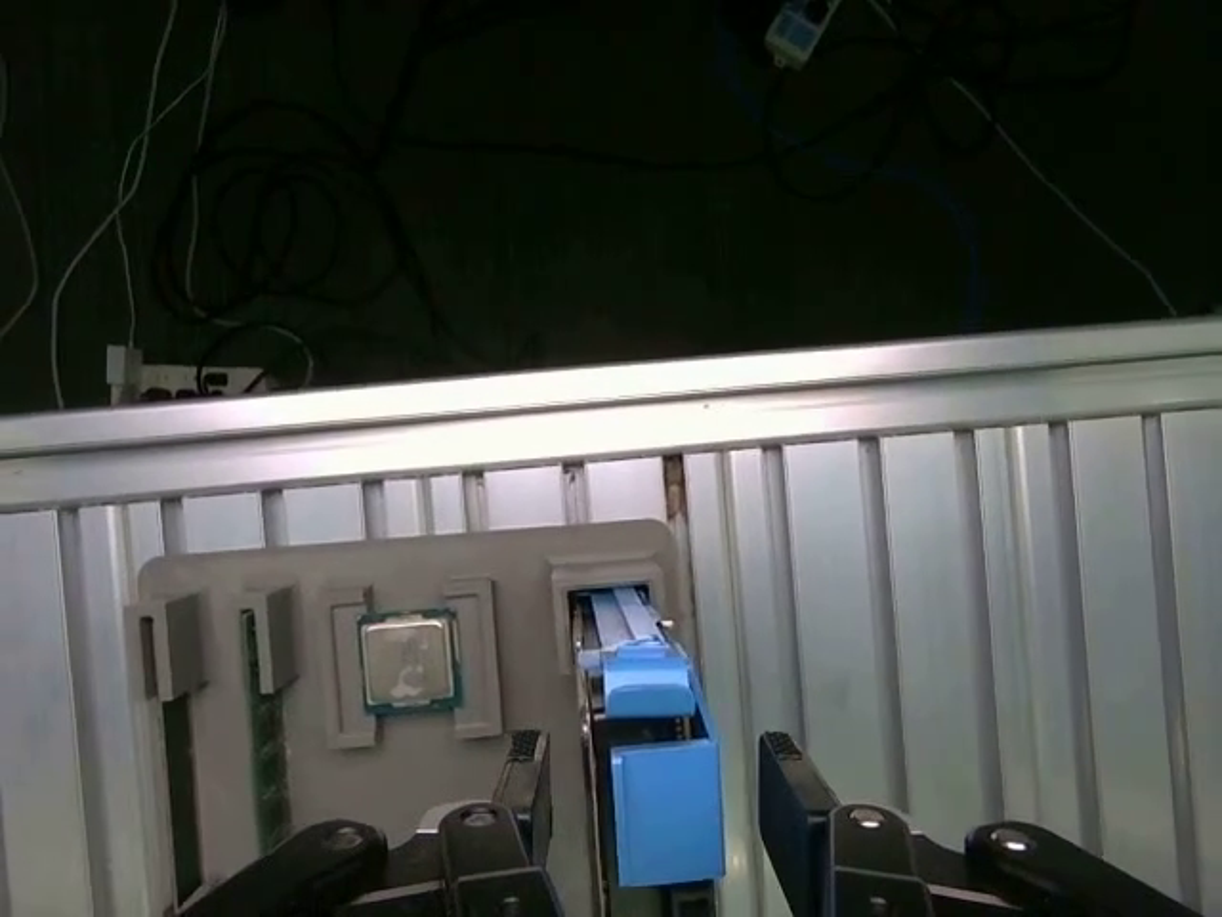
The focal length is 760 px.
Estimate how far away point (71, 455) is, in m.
0.294
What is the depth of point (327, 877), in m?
0.095
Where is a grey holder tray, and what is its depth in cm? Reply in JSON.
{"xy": [285, 574], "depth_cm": 28.8}
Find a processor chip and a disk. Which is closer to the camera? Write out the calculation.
Processor chip: at (407, 661), depth ≈ 27.9 cm
Disk: at (659, 803), depth ≈ 14.2 cm
Compare the depths: 14.2 < 27.9
Answer: disk
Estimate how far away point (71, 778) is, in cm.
29.3
